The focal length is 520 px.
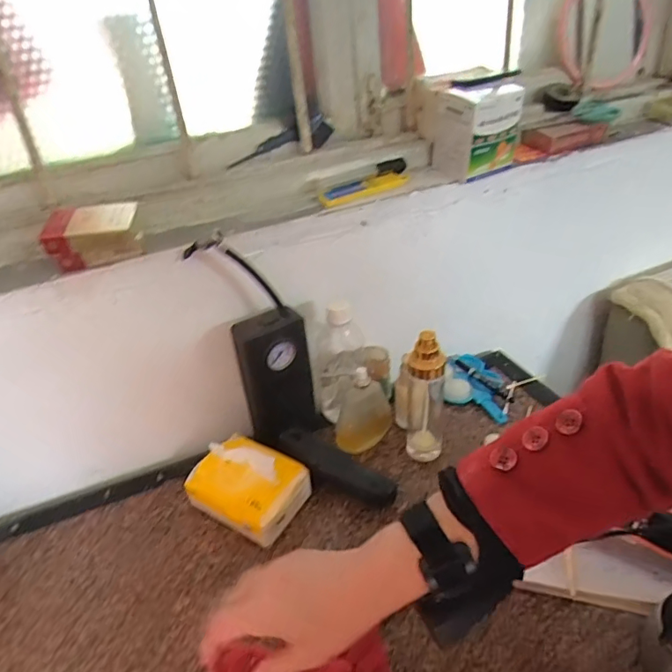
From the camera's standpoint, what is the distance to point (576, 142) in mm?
715

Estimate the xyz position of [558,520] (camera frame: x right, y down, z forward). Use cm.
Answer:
(14.7, 12.1, 34.3)

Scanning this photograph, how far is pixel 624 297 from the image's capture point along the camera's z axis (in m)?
0.83

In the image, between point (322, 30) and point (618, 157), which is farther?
point (618, 157)

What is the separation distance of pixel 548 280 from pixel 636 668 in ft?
2.10

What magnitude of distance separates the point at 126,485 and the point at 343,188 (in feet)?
1.50

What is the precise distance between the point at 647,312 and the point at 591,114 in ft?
0.99

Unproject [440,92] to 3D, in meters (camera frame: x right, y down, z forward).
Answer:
(0.132, -0.307, 0.656)

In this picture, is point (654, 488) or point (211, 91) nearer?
point (654, 488)

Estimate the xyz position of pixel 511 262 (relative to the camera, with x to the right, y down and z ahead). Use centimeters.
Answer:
(29.2, -12.3, 87.1)

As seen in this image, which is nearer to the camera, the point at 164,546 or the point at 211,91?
the point at 164,546

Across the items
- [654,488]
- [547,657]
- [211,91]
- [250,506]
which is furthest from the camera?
[211,91]

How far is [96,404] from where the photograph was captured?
646 millimetres

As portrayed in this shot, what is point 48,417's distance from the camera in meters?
0.62

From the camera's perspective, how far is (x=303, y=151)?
685mm

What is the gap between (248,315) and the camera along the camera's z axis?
65.0 cm

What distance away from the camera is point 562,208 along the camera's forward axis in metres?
0.79

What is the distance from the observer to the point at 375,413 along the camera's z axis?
63.6 cm

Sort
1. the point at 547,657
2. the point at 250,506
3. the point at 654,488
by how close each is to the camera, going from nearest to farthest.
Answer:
the point at 654,488, the point at 547,657, the point at 250,506

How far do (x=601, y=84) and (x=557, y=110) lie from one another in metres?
0.11

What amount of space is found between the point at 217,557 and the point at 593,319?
0.66m

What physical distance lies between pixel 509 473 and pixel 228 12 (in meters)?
0.67

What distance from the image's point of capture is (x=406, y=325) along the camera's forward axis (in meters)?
0.81
